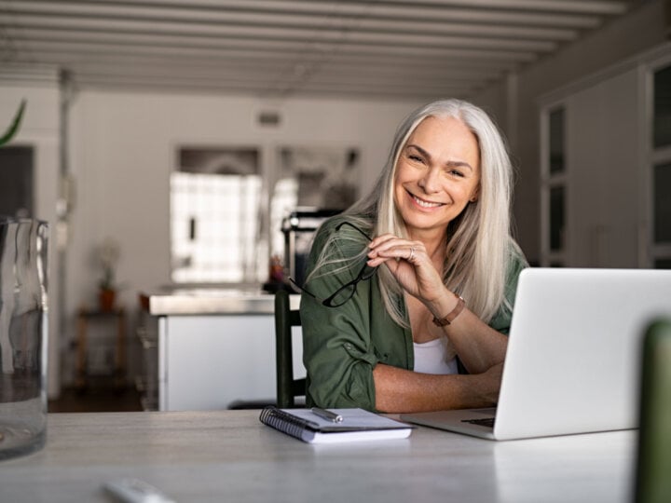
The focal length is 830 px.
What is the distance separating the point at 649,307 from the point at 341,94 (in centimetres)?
792

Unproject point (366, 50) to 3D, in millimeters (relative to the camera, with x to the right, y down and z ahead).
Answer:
(266, -1708, 7059)

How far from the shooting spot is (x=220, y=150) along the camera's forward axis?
29.1ft

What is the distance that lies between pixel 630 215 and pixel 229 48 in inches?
147

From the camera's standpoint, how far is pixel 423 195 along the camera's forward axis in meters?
1.89

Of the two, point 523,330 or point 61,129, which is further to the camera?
point 61,129

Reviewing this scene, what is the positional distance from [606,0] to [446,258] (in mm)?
4416

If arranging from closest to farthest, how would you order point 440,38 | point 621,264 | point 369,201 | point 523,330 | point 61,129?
point 523,330
point 369,201
point 621,264
point 440,38
point 61,129

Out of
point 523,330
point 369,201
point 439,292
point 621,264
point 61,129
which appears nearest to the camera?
point 523,330

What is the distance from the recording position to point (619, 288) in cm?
124

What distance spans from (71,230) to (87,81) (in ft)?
5.00

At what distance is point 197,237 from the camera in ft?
29.2

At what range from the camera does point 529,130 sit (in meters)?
7.68

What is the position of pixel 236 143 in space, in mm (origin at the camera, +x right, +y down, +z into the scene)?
(-1064, -1154, 8898)

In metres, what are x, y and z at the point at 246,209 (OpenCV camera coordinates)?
(-0.96, -0.46, 8.95)

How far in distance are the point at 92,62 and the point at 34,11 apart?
1489 mm

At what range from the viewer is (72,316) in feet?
28.5

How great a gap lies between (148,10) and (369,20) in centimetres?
161

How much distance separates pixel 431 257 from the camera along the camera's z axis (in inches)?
82.7

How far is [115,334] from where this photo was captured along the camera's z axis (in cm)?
876

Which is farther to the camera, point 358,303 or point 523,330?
point 358,303

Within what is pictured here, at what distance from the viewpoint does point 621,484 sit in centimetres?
102
